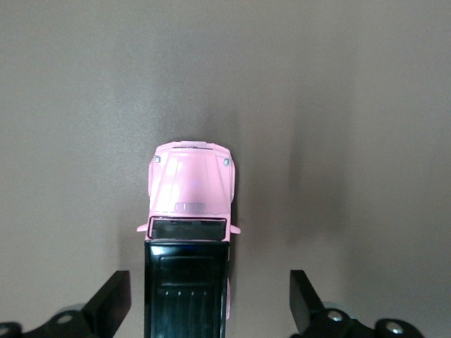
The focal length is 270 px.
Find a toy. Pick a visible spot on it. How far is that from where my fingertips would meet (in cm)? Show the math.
Where the fingertips would meet: pixel (210, 275), depth ≈ 16.4 cm
Toy: pixel (188, 228), depth ≈ 14.1 cm
Ahead = object depth - fingertip depth = 14.1 - 16.4 = -2.3 cm
Right of the fingertips ≈ -1.0 cm
Down from the fingertips ≈ -3.3 cm
Total distance = √(ahead² + right² + down²) = √((-2.3)² + (-1.0)² + (-3.3)²) = 4.1 cm
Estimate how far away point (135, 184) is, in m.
0.18
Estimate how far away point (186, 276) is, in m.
0.14
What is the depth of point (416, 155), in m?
0.19
